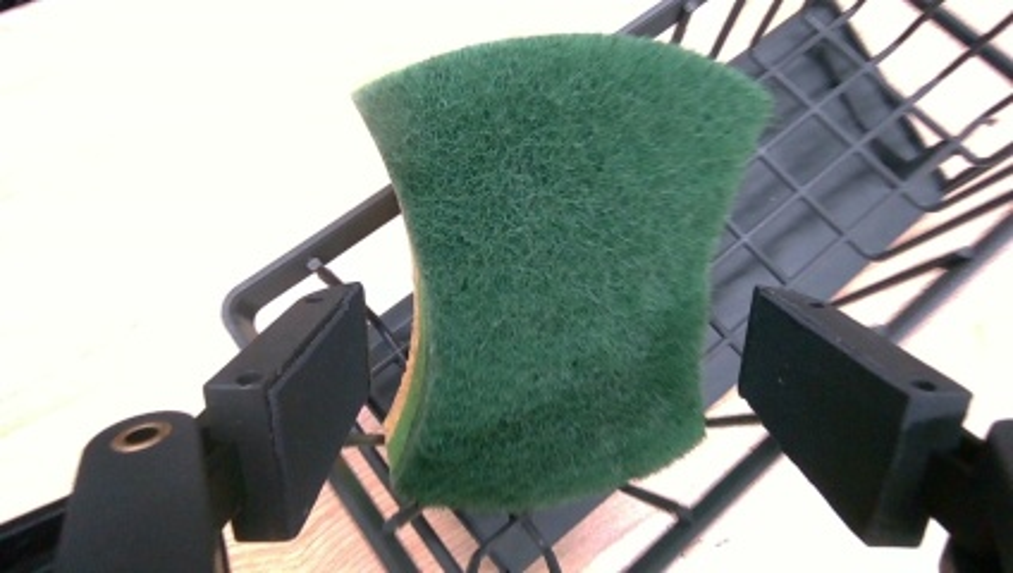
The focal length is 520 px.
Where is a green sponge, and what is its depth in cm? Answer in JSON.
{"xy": [562, 261], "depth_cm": 9.7}
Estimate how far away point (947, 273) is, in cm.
11.2
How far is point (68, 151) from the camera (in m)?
0.227
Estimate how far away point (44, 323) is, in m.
0.205
